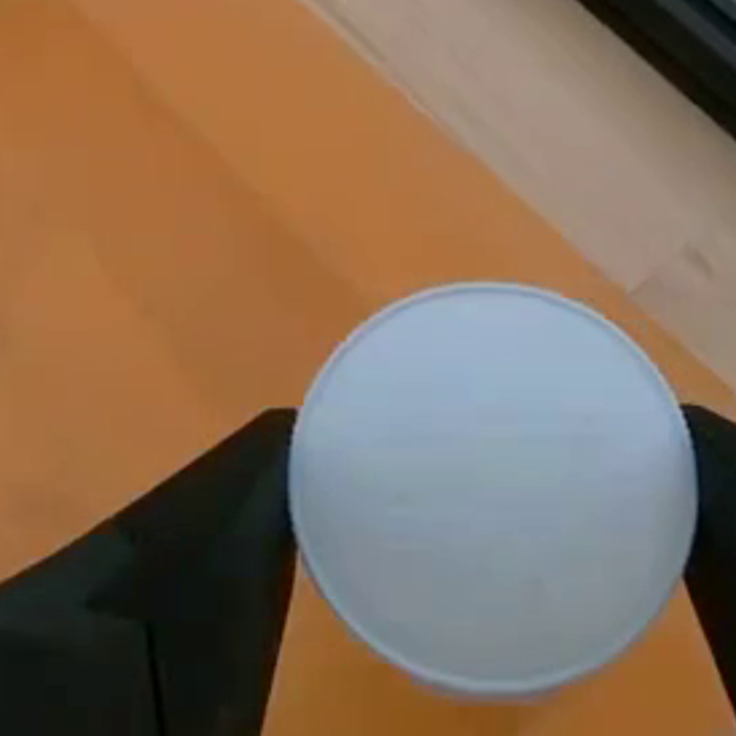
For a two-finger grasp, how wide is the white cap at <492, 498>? Approximately 45 millimeters.
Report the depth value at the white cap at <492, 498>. Approximately 94 millimeters.
